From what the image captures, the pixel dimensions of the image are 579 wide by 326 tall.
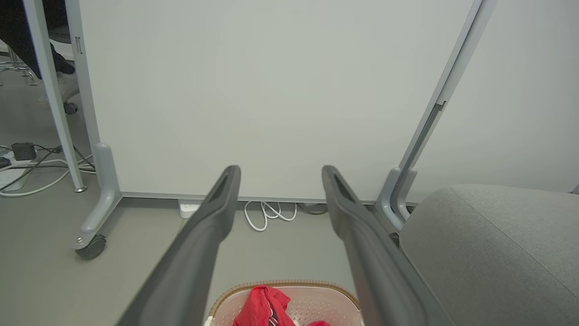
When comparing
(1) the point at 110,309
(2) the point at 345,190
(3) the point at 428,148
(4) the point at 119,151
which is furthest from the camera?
(3) the point at 428,148

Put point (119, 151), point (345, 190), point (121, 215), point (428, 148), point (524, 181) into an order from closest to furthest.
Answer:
point (345, 190), point (119, 151), point (121, 215), point (428, 148), point (524, 181)

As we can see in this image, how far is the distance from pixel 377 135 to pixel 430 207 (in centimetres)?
26.8

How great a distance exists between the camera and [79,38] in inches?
18.58

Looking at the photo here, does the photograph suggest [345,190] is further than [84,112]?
No

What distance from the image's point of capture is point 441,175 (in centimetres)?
87.3

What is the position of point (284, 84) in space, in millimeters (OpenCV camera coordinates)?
(-10, -191, 599)

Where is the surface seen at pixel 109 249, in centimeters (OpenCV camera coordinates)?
(-48.5, 25.9, 58.4)

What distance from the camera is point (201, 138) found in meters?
0.633

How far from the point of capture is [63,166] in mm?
834

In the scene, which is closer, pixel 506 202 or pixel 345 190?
pixel 345 190

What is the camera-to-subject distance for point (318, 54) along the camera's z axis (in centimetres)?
57.6

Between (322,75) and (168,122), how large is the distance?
0.438m

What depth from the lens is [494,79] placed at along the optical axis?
2.274 feet

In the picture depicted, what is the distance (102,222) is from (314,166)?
63.3cm

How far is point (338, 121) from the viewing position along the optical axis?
0.680 m

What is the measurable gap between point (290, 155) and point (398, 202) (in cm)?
50.3

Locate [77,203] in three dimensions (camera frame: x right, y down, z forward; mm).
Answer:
(-692, 159, 699)

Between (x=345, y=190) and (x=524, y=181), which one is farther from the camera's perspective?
(x=524, y=181)

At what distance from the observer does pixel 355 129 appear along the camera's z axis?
0.703 meters

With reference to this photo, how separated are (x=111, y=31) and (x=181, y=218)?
54.9cm

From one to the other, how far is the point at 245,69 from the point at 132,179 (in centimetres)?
47.8

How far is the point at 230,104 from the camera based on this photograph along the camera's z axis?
600 millimetres
